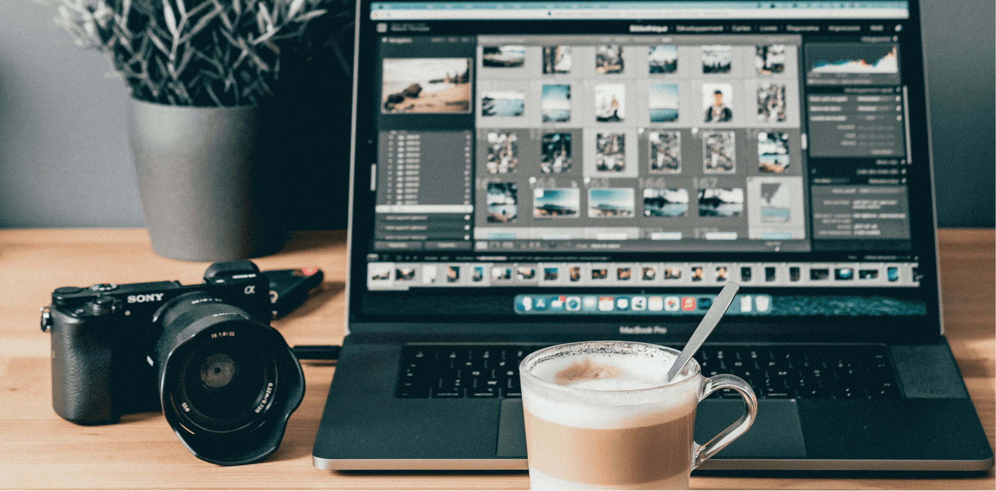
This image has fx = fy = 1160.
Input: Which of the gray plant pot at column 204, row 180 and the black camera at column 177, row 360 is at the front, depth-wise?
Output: The black camera.
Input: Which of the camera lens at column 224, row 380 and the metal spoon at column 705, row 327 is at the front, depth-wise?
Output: The metal spoon.
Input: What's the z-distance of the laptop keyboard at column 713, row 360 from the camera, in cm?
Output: 64.4 cm.
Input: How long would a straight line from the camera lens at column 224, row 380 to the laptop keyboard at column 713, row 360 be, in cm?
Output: 26.4 cm.
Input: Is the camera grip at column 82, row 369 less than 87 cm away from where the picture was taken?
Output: Yep.
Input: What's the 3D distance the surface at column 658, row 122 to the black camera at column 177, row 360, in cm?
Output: 31.6 cm.
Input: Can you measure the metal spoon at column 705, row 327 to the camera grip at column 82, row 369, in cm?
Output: 32.1 cm.
